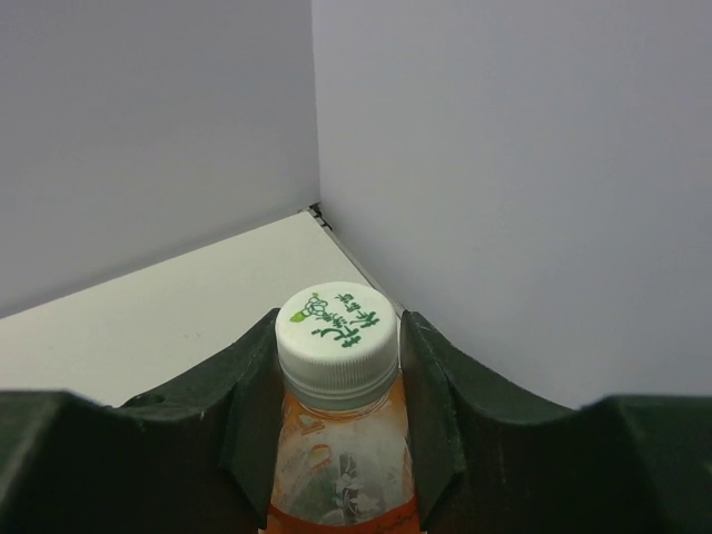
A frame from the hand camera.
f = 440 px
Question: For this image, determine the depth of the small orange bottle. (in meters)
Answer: 0.109 metres.

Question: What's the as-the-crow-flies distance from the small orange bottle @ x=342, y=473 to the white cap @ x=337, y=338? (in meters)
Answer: 0.035 metres.

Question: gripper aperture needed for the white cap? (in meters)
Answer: 0.029 metres.

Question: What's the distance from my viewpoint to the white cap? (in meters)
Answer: 0.105 metres.

